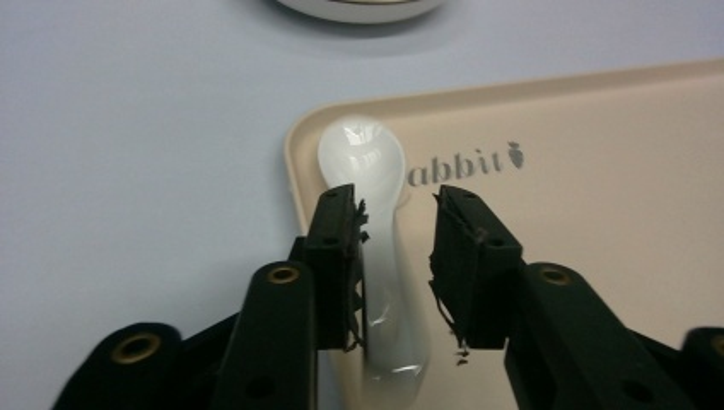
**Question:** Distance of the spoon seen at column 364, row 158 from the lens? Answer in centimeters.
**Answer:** The camera is 18.5 centimeters from the spoon seen at column 364, row 158.

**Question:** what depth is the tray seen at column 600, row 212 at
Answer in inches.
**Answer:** Estimated at 7.4 inches.

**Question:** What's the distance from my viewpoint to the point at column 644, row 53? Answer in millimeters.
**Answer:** Its depth is about 293 millimeters.

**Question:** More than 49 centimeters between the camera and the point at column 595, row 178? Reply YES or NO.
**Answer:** NO

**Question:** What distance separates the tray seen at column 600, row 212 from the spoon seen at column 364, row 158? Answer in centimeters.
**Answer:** roughly 12.4 centimeters

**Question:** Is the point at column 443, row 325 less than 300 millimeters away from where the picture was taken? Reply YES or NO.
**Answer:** YES

